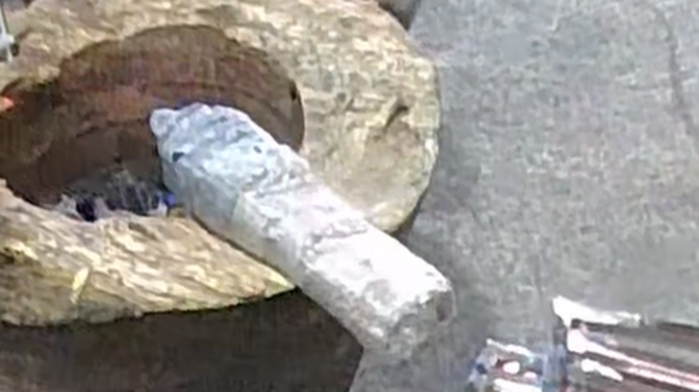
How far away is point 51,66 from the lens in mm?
1082

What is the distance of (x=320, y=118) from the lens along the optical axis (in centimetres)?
99.9

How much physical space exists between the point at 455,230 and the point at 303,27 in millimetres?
434

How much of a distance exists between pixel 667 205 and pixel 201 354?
0.86 m

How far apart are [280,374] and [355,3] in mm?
450

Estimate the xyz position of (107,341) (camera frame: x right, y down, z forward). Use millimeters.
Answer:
(-178, 107, 759)

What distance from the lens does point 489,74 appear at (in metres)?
1.71

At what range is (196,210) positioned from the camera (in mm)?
852

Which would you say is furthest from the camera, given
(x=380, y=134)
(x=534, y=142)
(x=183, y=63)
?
(x=534, y=142)

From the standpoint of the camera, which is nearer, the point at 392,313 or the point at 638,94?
the point at 392,313

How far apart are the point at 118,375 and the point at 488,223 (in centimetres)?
74.3

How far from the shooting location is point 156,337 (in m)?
0.76

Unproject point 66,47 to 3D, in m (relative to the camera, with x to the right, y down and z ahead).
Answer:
(-0.298, -0.156, 1.093)

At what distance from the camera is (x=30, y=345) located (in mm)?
780

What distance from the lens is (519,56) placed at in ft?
5.79

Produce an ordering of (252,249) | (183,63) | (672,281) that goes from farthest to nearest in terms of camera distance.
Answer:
1. (672,281)
2. (183,63)
3. (252,249)

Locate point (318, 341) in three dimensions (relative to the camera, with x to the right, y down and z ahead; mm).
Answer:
(-22, 106, 761)

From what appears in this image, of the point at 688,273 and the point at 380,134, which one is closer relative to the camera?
the point at 380,134

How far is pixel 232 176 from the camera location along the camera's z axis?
2.679 ft

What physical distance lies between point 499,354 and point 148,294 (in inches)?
10.51

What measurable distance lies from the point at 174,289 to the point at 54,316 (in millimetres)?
88

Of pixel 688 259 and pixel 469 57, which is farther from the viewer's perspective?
pixel 469 57

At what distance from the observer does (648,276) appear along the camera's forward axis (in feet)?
4.29
